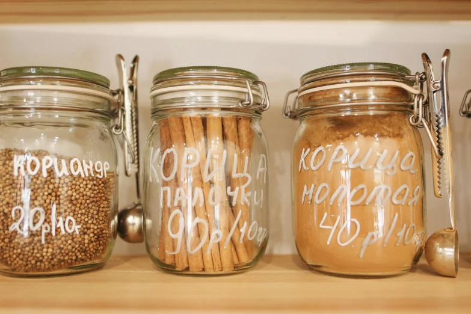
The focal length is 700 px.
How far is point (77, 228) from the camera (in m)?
0.538
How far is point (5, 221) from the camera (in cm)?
52.9
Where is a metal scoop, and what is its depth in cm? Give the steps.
Pixel: (441, 138)
Endpoints: (445, 51), (445, 275)
Size in the image = 275 − 51 = 224 px
Physical size ≈ 17.1 cm
Depth = focal length × physical size / size in the image = 700 × 17.1 / 224 = 53.4 cm
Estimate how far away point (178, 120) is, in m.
0.551
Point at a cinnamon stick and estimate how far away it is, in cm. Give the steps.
Pixel: (183, 184)
Endpoints: (174, 115), (197, 270)
Size in the image = √((197 − 174)² + (270 − 115)²) = 157 px
Physical size ≈ 12.0 cm
Depth = focal length × physical size / size in the image = 700 × 12.0 / 157 = 53.5 cm
